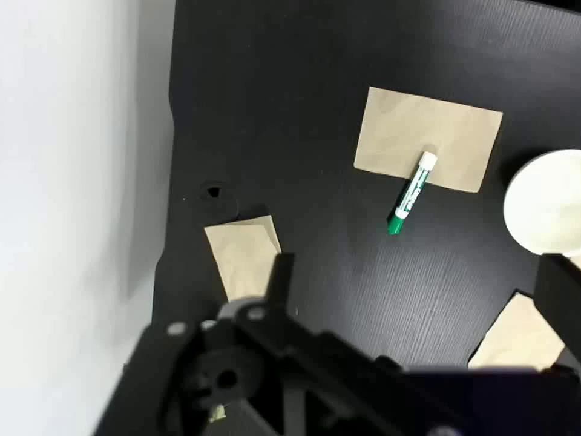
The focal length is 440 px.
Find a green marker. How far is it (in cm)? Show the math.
Pixel: (428, 158)
Endpoints: (390, 234), (431, 153)
Size in the image = √((431 - 390)² + (234 - 153)²) = 91 px
Physical size ≈ 12.2 cm
Distance = focal length × physical size / size in the image = 440 × 12.2 / 91 = 59.0 cm
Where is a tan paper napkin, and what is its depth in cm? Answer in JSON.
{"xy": [243, 240], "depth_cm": 64.8}
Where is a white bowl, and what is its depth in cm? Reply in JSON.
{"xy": [566, 194], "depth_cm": 55.8}
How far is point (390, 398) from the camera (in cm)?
7.8
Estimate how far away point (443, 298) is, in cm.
64.3
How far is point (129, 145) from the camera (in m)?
0.683
